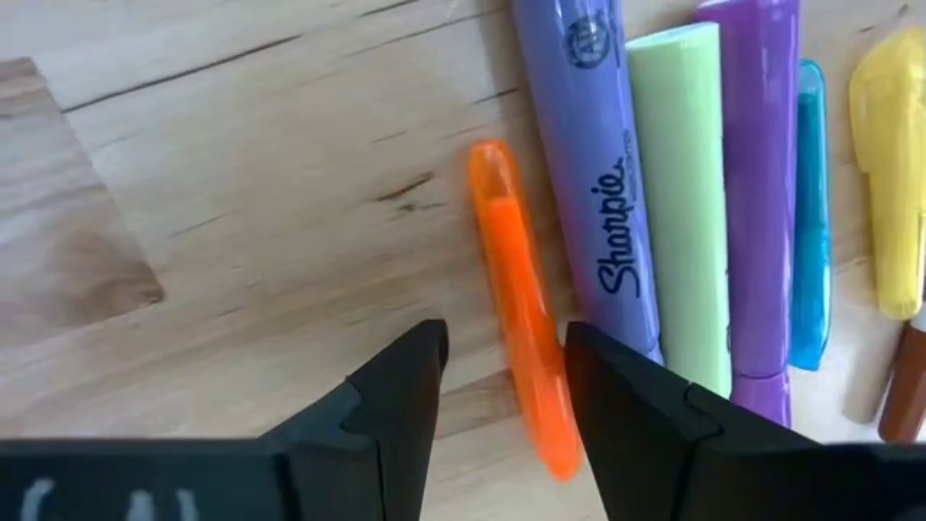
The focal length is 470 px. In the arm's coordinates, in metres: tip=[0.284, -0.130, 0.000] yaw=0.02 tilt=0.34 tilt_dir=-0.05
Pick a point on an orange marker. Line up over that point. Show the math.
Orange marker: pixel (528, 326)
Spot straight below the gripper: (509, 347)
Gap right in the picture ≈ 0.001 m
Gap up in the picture ≈ 0.009 m
Picture right, in the arm's axes = (cos(yaw), sin(yaw)) = (cos(0.02), sin(0.02)) = (1.000, 0.020)
Picture up, in the arm's axes = (-sin(yaw), cos(yaw)) = (-0.020, 1.000)
Move = gap right × picture right + gap up × picture up = 0.001 × (1.000, 0.020) + 0.009 × (-0.020, 1.000) = (0.001, 0.009) m
Target = tip + move = (0.284, -0.130) + (0.001, 0.009) = (0.285, -0.121) m
Length of the move = √(0.001² + 0.009²) = 0.009 m
Lined up before the move (within 0.02 m)? 0.009 < 0.02, so yes
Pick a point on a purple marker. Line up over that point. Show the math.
Purple marker: pixel (570, 31)
Spot straight below the gripper: (509, 347)
Gap right in the picture ≈ 0.004 m
Gap up in the picture ≈ 0.066 m
Picture right, in the arm's axes = (cos(yaw), sin(yaw)) = (cos(0.02), sin(0.02)) = (1.000, 0.020)
Picture up, in the arm's axes = (-sin(yaw), cos(yaw)) = (-0.020, 1.000)
Move = gap right × picture right + gap up × picture up = 0.004 × (1.000, 0.020) + 0.066 × (-0.020, 1.000) = (0.003, 0.066) m
Target = tip + move = (0.284, -0.130) + (0.003, 0.066) = (0.287, -0.064) m
Length of the move = √(0.003² + 0.066²) = 0.066 m
Lined up before the move (within 0.02 m)? 0.066 ≥ 0.02, so no
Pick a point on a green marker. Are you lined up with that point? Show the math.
Green marker: pixel (673, 55)
Spot straight below the gripper: (509, 347)
Gap right in the picture ≈ 0.024 m
Gap up in the picture ≈ 0.063 m
Picture right, in the arm's axes = (cos(yaw), sin(yaw)) = (cos(0.02), sin(0.02)) = (1.000, 0.020)
Picture up, in the arm's axes = (-sin(yaw), cos(yaw)) = (-0.020, 1.000)
Move = gap right × picture right + gap up × picture up = 0.024 × (1.000, 0.020) + 0.063 × (-0.020, 1.000) = (0.023, 0.063) m
Target = tip + move = (0.284, -0.130) + (0.023, 0.063) = (0.307, -0.067) m
Length of the move = √(0.023² + 0.063²) = 0.067 m
Lined up (within 0.02 m)? 0.067 ≥ 0.02, so no
